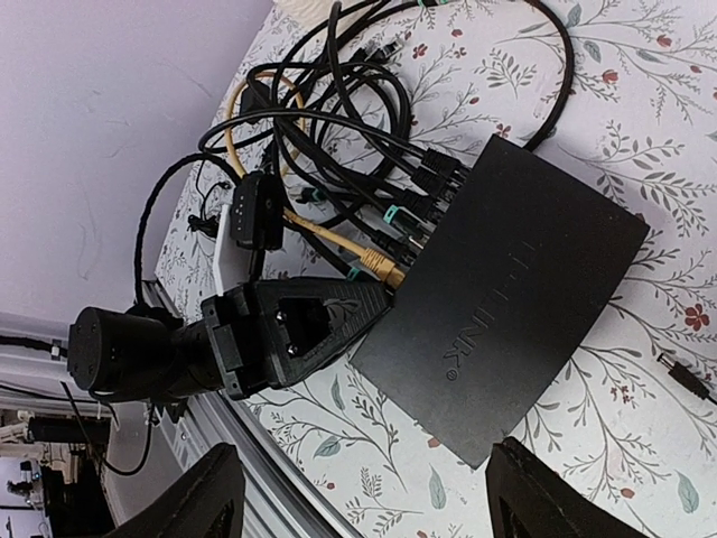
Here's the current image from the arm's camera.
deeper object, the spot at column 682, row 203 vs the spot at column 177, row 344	spot at column 177, row 344
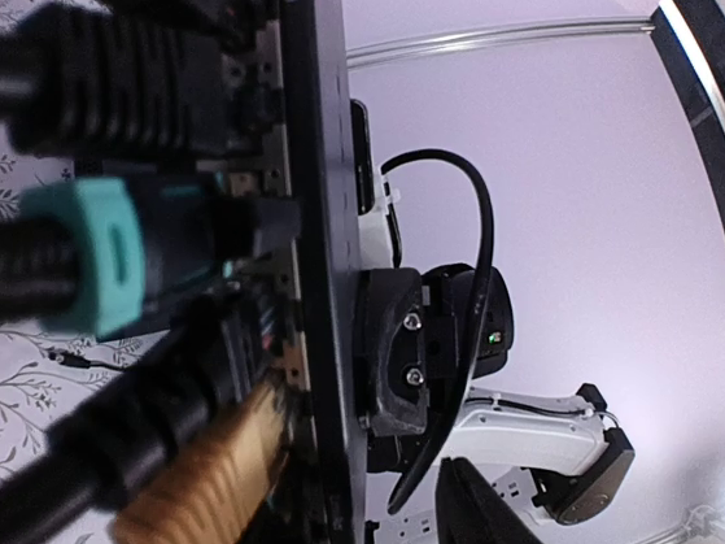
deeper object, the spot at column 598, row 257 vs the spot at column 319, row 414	spot at column 598, row 257
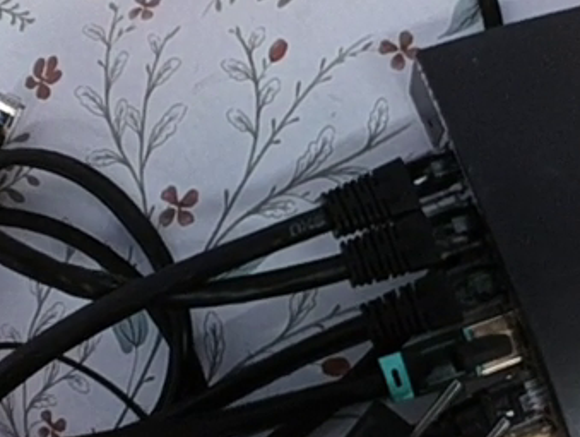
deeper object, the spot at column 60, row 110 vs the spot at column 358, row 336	spot at column 60, row 110
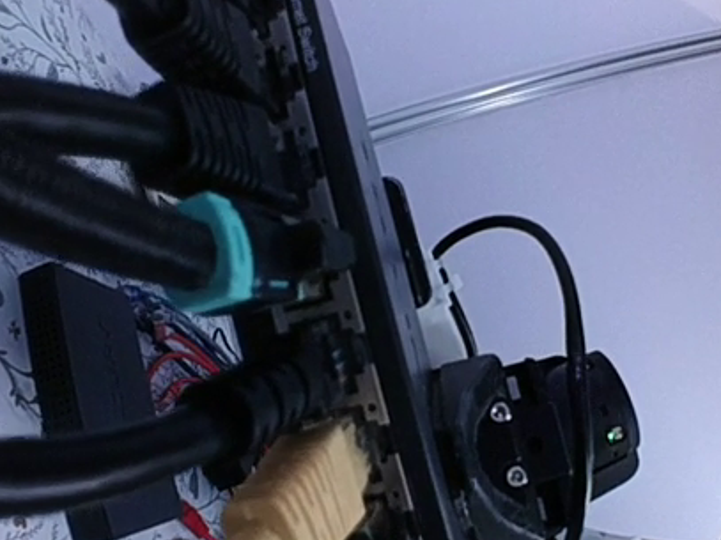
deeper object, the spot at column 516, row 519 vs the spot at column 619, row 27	spot at column 619, row 27
